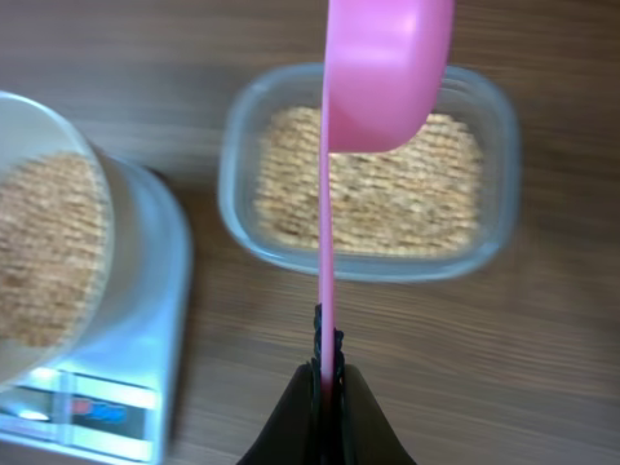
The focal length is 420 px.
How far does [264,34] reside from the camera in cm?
32.6

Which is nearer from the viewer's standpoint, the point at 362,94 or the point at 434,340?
the point at 362,94

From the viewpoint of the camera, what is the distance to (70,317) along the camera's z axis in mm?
277

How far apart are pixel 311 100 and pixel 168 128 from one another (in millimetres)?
134

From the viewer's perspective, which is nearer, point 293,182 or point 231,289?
point 293,182

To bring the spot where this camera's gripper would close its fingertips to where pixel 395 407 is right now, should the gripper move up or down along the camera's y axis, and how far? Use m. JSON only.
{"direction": "down", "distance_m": 0.084}

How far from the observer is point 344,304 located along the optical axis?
11.55 inches

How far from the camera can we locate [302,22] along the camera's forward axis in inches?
12.64

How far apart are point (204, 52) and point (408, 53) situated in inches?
10.94

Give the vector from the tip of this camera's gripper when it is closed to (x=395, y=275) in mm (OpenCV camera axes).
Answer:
(42, -12, 126)

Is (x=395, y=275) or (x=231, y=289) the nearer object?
(x=395, y=275)

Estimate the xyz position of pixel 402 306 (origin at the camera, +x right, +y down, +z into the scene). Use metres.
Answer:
(0.064, 0.051, 0.286)

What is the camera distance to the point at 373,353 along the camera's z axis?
28.6cm

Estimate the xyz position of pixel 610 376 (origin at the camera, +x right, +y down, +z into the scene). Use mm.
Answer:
(191, 92, 256)

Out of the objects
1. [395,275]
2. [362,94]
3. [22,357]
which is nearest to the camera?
[362,94]

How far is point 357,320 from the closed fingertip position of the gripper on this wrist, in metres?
0.200

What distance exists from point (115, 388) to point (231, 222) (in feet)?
0.519

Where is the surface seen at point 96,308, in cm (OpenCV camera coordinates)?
(-11.3, 4.0, 22.7)

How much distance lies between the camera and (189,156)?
32.8 centimetres

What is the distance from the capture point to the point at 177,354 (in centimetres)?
31.3

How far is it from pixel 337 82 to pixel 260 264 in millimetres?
219

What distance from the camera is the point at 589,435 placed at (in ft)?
0.836

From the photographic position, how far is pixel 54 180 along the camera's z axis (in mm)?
283

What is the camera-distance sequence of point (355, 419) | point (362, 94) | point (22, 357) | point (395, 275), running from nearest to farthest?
point (355, 419) < point (362, 94) < point (395, 275) < point (22, 357)

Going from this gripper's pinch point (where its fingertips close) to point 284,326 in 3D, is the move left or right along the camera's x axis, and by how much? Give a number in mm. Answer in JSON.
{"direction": "left", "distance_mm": 22}

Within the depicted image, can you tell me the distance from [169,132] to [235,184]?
4.89 inches

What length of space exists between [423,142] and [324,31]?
0.124 m
